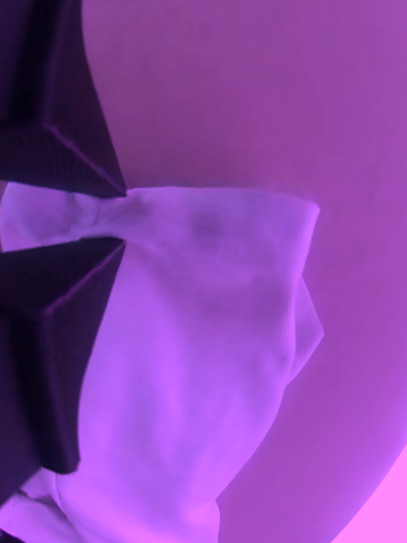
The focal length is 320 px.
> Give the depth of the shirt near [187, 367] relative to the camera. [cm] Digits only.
15.9
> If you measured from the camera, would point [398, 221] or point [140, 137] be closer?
point [140, 137]
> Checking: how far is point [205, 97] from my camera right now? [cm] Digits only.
13.1
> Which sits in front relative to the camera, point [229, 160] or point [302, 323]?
point [229, 160]
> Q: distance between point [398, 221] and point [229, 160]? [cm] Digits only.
11.6
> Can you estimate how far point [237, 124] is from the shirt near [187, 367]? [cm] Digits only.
12.2
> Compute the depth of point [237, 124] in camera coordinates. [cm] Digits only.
13.8
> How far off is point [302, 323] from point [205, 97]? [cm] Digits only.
13.4
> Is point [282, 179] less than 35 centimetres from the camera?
yes
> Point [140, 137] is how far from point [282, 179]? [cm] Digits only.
7.3
